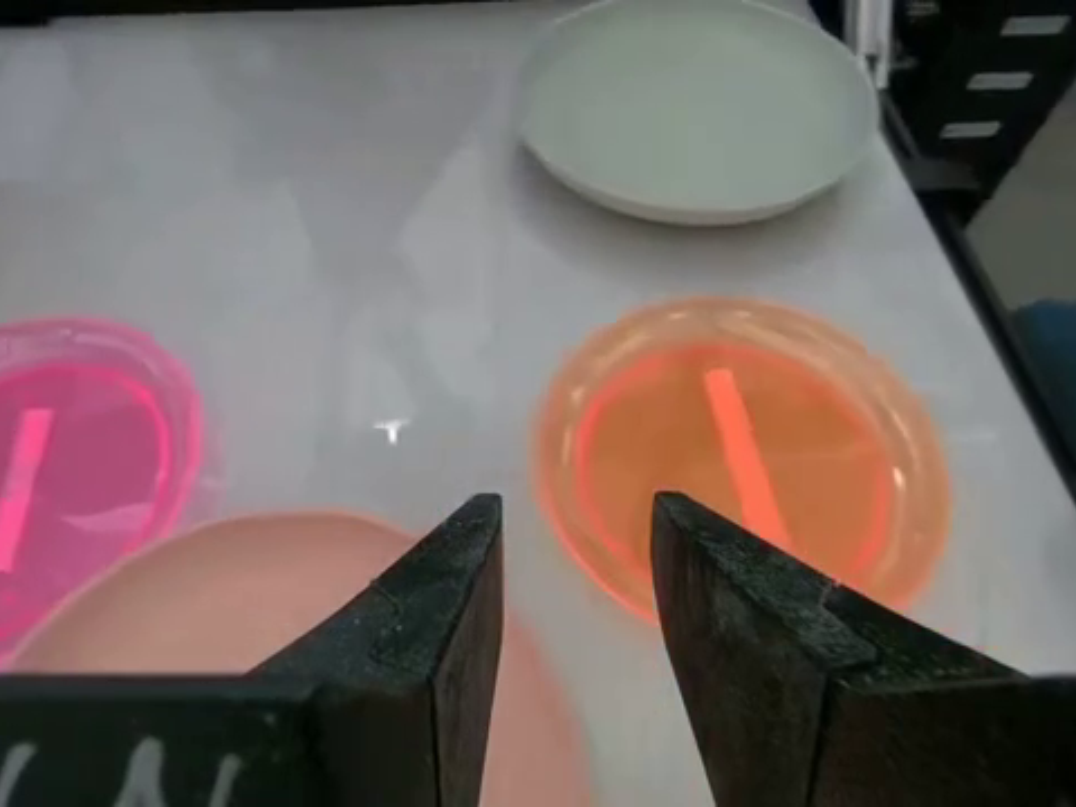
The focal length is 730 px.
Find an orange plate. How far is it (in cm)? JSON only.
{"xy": [720, 402], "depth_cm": 30.7}
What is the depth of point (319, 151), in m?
0.410
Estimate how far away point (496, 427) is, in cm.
30.7
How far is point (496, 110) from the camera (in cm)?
43.0
